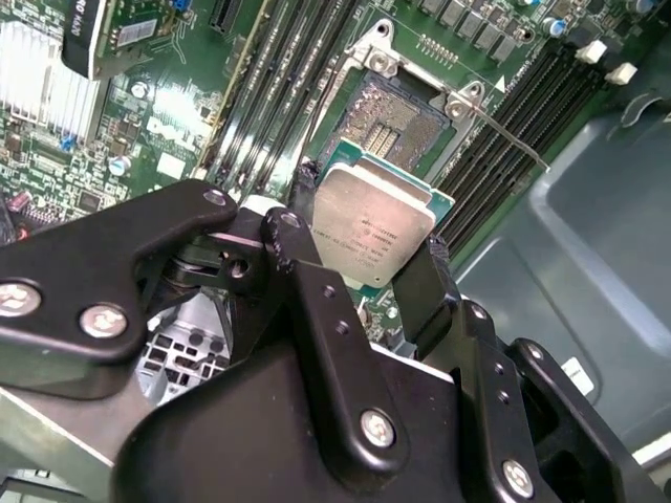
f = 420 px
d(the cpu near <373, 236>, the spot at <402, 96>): 9.7 centimetres.
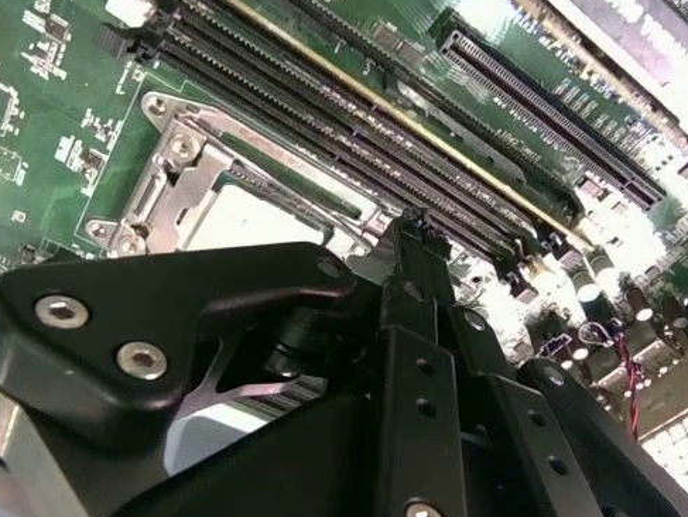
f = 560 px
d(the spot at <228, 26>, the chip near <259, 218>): 6.0 centimetres.
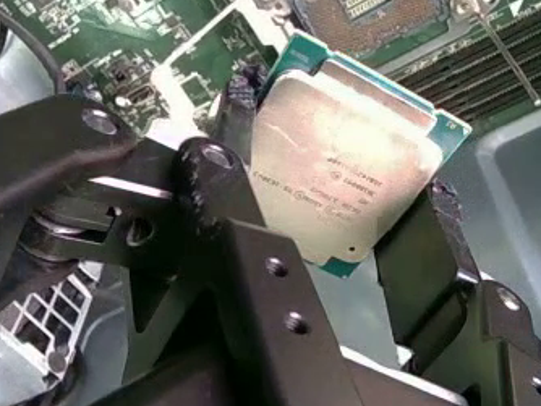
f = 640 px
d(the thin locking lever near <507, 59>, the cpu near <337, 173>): 18.1 centimetres.
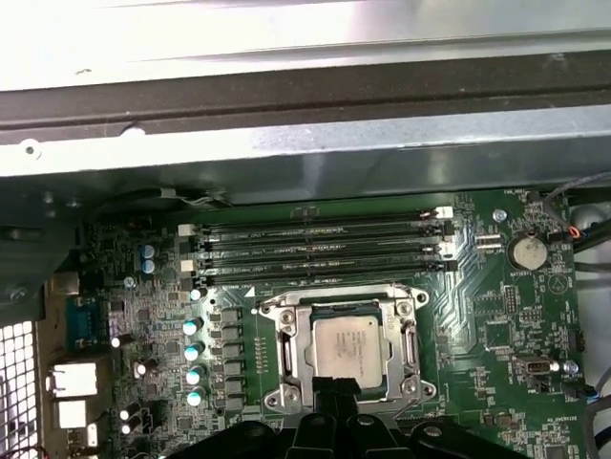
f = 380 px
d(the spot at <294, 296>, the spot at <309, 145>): 15.6 centimetres.
